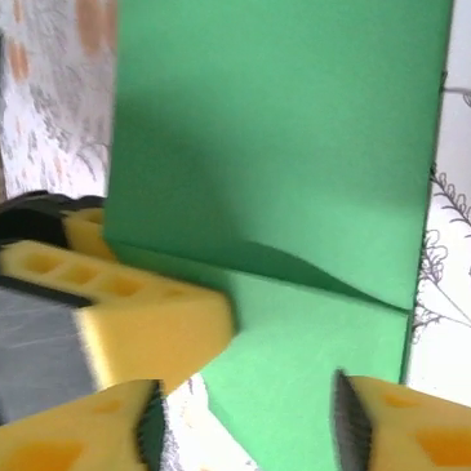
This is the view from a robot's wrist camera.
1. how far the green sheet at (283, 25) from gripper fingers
roughly 83mm
